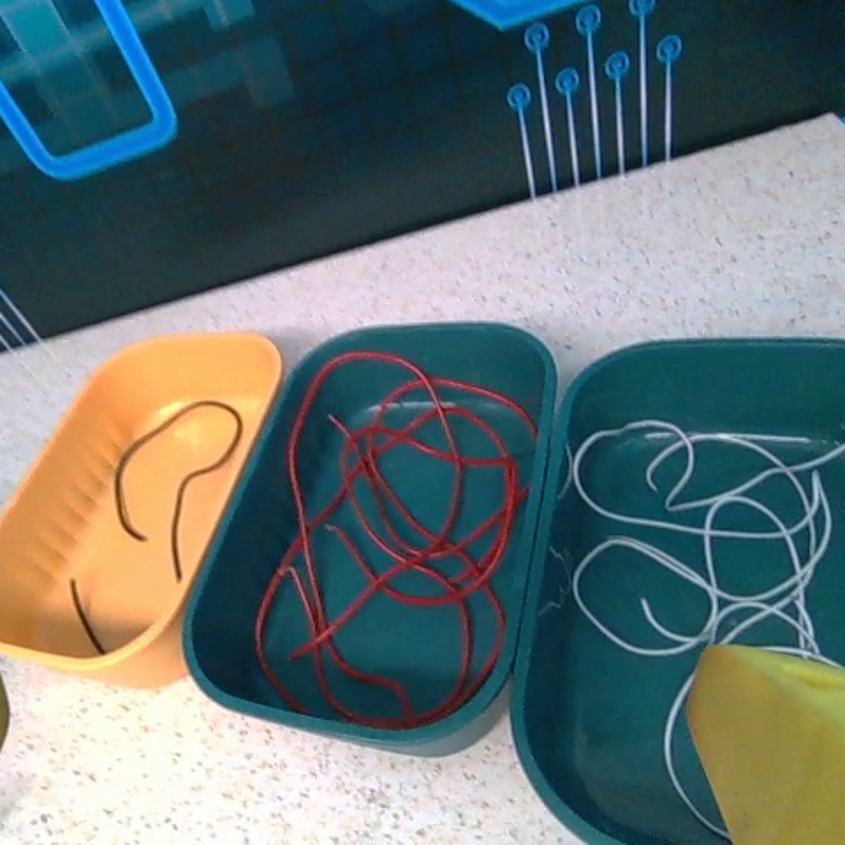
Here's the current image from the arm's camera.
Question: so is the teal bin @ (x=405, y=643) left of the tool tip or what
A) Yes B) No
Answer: B

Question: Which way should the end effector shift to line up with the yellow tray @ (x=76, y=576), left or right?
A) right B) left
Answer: B

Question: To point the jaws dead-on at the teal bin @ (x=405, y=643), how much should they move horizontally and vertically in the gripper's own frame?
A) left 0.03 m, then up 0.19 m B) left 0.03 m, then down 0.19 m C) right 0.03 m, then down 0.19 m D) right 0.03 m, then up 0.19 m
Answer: C

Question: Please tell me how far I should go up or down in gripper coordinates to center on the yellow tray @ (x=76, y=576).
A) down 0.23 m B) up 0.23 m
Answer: A

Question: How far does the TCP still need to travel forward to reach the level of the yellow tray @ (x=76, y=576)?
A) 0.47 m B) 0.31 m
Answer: B

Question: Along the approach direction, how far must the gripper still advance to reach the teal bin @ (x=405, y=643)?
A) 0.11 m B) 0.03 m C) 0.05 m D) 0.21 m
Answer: D

